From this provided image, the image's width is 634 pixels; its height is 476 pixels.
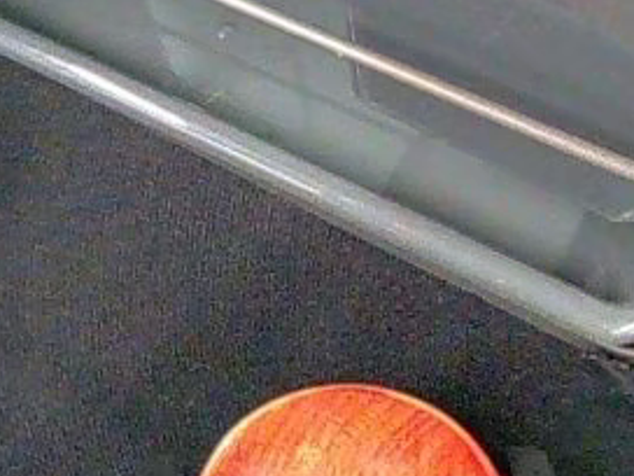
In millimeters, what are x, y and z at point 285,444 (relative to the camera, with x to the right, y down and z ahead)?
(-6, 40, 182)

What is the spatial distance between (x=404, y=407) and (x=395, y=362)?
29 mm

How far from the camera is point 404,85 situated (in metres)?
0.17

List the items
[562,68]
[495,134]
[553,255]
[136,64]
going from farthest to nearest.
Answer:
[136,64]
[553,255]
[495,134]
[562,68]

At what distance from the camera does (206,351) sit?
0.691 feet

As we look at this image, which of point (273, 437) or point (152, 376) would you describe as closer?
point (273, 437)

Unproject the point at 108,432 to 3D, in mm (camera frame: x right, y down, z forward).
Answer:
(-47, 43, 208)

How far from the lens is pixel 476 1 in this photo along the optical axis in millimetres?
130

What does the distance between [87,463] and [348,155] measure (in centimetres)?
9.0

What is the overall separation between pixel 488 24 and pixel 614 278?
0.268 feet

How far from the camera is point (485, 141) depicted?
17.2 centimetres

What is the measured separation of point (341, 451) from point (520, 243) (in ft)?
0.19

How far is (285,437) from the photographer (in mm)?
182

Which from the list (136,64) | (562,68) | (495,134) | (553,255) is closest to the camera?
(562,68)

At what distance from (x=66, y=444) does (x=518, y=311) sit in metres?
0.10

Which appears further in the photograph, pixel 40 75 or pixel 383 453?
pixel 40 75

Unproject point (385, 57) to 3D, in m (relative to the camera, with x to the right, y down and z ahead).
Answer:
(0.012, -0.031, 0.156)

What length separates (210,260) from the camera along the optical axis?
21.5 cm

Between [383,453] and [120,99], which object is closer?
[383,453]

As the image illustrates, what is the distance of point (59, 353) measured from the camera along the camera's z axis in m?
0.21

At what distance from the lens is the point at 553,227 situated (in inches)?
7.89

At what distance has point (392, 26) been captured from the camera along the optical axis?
0.15 metres
